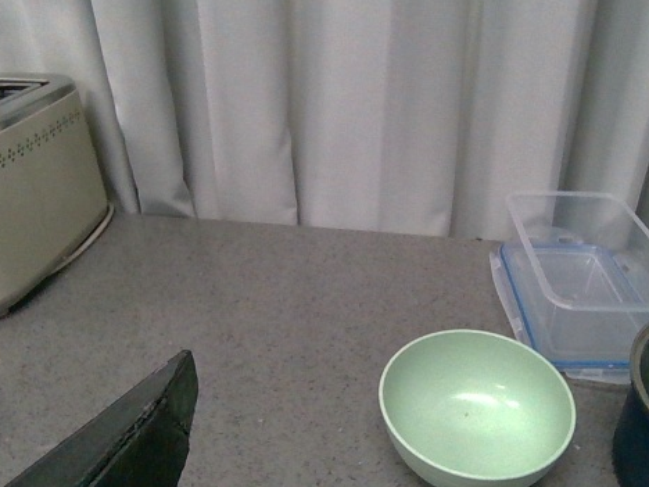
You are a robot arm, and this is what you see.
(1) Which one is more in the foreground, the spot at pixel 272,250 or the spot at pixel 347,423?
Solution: the spot at pixel 347,423
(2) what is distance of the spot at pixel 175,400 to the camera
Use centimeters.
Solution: 9.2cm
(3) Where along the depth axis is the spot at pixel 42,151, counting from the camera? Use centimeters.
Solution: 59.2cm
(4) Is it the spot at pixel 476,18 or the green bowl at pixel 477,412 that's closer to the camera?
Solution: the green bowl at pixel 477,412
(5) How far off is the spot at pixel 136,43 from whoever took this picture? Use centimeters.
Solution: 60.1cm
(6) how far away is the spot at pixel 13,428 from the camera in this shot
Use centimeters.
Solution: 45.3cm
